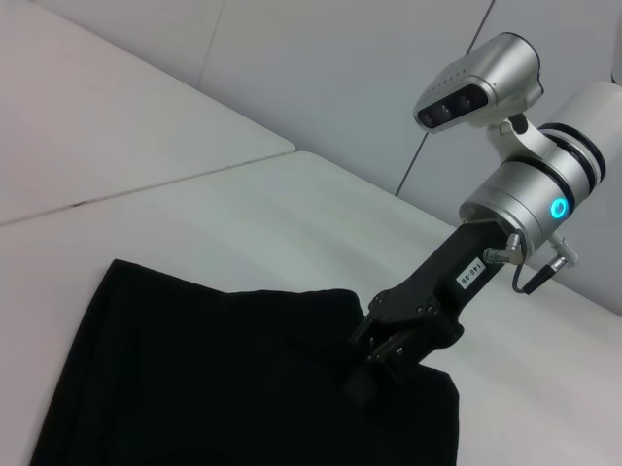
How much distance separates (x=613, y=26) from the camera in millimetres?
702

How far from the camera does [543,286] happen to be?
758 mm

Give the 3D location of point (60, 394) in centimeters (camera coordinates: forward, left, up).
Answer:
(31.7, 12.9, -8.4)

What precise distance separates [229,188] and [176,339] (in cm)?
29.2

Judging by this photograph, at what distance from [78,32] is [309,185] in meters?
0.503

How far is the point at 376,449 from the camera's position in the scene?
0.366 metres

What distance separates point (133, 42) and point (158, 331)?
28.59 inches

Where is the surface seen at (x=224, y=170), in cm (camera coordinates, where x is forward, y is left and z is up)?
(68.7, 9.3, 7.6)

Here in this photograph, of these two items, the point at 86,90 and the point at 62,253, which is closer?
the point at 62,253

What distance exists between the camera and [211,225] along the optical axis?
556 mm

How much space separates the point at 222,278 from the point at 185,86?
0.529 meters

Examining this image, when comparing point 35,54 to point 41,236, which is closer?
point 41,236

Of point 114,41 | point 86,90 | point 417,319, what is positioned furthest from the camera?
point 114,41

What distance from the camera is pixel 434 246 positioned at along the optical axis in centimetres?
73.6

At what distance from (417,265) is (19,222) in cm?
40.5

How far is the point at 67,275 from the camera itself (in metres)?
0.410

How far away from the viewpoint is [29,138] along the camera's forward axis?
562mm

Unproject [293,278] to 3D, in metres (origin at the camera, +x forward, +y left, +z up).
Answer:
(0.529, 0.010, -0.038)

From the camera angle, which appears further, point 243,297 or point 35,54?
point 35,54

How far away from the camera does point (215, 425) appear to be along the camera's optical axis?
332mm

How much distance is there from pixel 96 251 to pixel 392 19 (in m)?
0.541

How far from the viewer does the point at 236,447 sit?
324 mm

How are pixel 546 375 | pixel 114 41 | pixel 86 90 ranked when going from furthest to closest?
pixel 114 41 > pixel 86 90 > pixel 546 375
